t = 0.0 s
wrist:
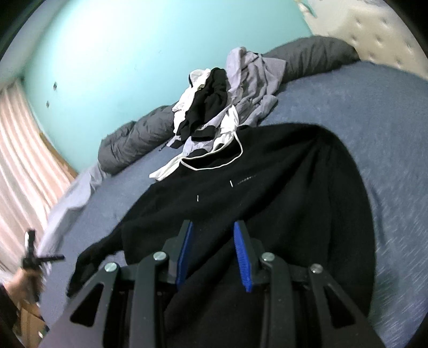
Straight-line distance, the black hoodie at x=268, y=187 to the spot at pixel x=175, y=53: 45.9 inches.
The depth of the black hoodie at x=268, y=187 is 8.8 inches.
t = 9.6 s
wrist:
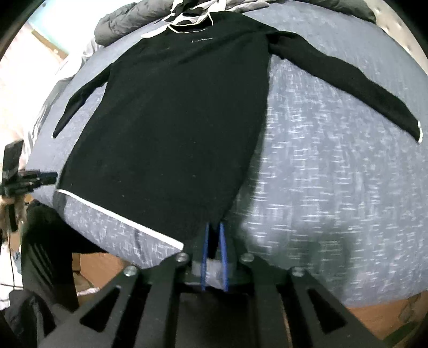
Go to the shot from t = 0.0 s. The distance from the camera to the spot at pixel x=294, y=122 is 15.0 inches.
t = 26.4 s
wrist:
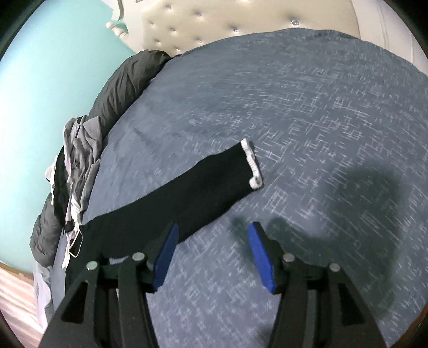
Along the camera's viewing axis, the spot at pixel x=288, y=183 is 6.0 inches out.
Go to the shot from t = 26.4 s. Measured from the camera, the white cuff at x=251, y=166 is 7.0 inches away.
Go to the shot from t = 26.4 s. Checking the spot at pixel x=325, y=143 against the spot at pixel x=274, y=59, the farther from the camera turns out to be the spot at pixel x=274, y=59.
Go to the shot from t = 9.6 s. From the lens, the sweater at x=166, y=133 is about 8.3 inches away.
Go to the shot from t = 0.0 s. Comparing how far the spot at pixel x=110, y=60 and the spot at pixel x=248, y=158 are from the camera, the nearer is the spot at pixel x=248, y=158.
